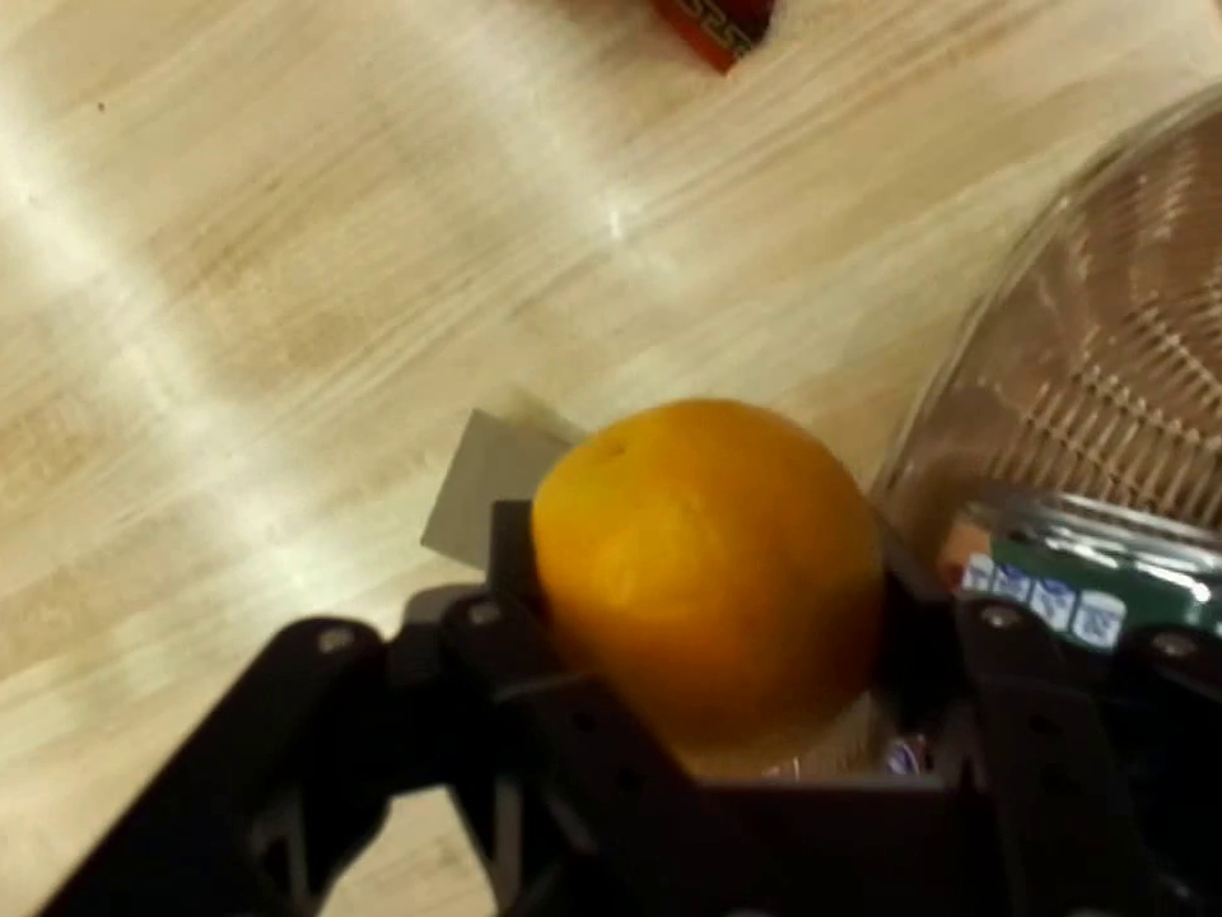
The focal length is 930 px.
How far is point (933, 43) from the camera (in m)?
0.229
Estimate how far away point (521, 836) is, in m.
0.102
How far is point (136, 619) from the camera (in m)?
0.315
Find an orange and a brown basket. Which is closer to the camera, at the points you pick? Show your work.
Orange: at (709, 561), depth: about 12.3 cm
Brown basket: at (1128, 319), depth: about 22.2 cm
Comparison: 12.3 < 22.2
Closer: orange
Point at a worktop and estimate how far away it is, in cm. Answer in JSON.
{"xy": [313, 254], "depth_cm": 28.2}
